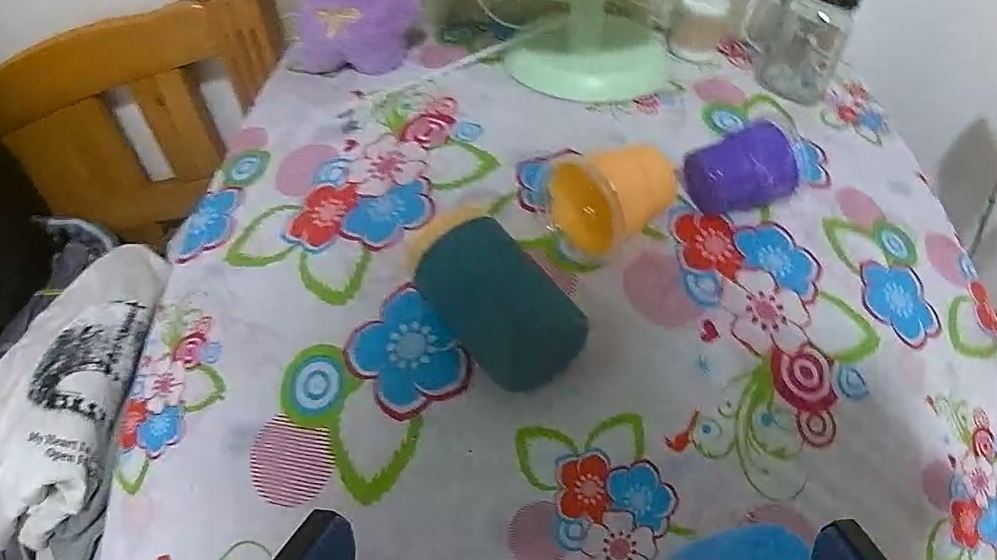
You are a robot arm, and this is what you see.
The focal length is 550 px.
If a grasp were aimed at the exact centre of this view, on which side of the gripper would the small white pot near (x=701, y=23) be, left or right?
right
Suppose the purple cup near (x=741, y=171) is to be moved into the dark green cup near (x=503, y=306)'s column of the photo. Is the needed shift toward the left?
yes
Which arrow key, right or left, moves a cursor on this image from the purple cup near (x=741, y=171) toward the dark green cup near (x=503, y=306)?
left
